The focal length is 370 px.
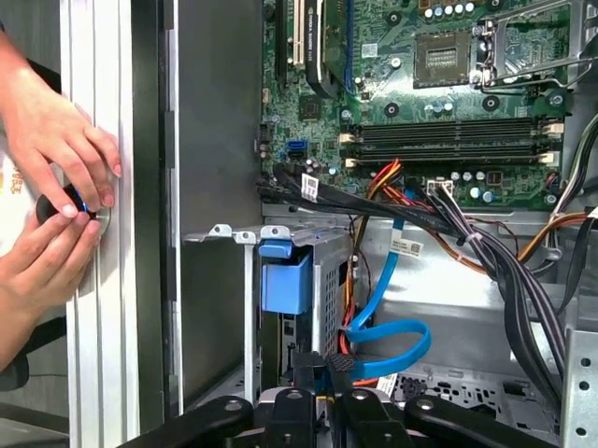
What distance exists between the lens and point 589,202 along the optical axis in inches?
10.64

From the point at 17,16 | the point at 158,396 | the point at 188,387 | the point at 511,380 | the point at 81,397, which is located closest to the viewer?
the point at 158,396

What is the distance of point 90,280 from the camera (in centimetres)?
47.0

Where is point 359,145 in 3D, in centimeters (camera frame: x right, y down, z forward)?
(5.3, -7.1, 31.6)

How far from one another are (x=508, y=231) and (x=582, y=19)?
148 millimetres

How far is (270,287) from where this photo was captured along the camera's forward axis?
0.203m

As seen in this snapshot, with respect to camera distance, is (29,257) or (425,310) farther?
(29,257)

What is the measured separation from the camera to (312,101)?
33.2 cm

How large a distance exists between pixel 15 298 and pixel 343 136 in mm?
428

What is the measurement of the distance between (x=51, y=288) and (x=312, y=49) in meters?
0.388

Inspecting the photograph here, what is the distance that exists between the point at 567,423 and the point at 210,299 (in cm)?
22.1

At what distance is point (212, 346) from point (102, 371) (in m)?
0.287

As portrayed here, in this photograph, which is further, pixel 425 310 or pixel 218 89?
pixel 425 310

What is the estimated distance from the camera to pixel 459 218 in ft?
0.790

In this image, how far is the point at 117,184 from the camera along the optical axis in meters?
0.445

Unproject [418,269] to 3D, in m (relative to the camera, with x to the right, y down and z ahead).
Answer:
(0.107, 0.036, 0.327)

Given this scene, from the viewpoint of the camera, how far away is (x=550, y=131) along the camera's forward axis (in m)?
0.254

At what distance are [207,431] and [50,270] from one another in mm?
395

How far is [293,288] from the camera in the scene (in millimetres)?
199

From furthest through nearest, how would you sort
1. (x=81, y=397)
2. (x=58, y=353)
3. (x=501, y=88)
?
(x=58, y=353), (x=81, y=397), (x=501, y=88)

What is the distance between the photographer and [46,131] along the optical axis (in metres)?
0.395

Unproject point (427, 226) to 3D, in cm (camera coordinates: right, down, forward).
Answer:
(8.9, -0.1, 25.3)
